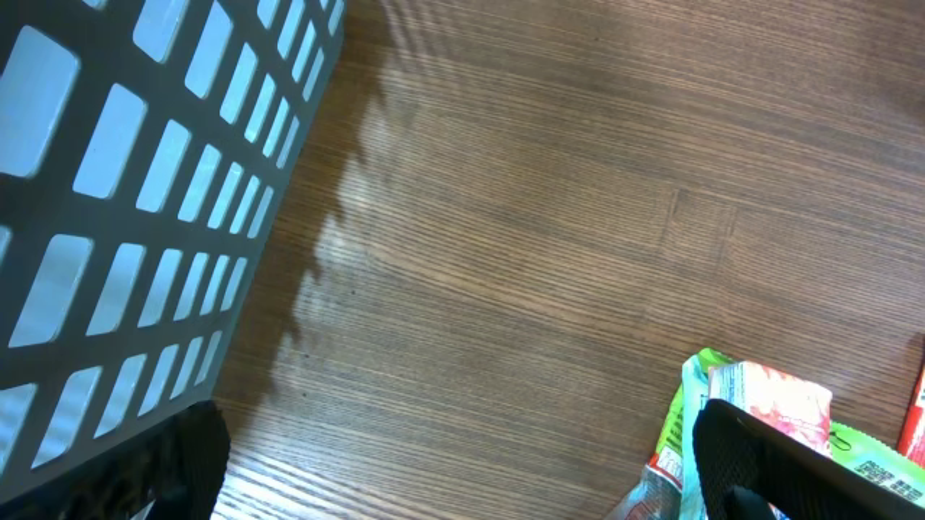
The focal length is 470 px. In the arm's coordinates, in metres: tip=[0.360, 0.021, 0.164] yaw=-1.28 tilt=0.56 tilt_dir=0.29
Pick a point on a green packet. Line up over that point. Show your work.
Green packet: at (862, 454)
Where the gripper would land: (461, 351)
Error right in the picture ≈ 0.217 m
Error up in the picture ≈ -0.052 m
Picture right, in the arm's axes = (cos(yaw), sin(yaw)) = (cos(-1.28), sin(-1.28)) = (0.287, -0.958)
Picture up, in the arm's axes = (-sin(yaw), cos(yaw)) = (0.958, 0.287)
Move = error right * picture right + error up * picture up = 0.217 * (0.287, -0.958) + (-0.052) * (0.958, 0.287) = (0.012, -0.223) m
Goal = tip + move = (0.360, 0.021) + (0.012, -0.223) = (0.372, -0.202) m
Length of the move = sqrt(0.012^2 + (-0.223)^2) = 0.223 m
Lined up already (within 0.02 m)? 0.223 >= 0.02, so no
